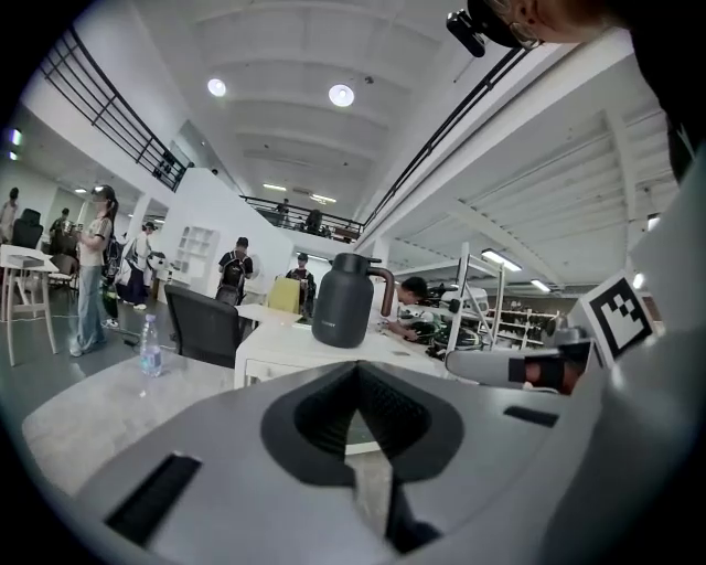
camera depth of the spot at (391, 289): 38 cm
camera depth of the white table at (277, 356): 25 cm
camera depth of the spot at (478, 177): 121 cm
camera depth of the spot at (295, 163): 550 cm
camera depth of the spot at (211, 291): 299 cm
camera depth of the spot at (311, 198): 623 cm
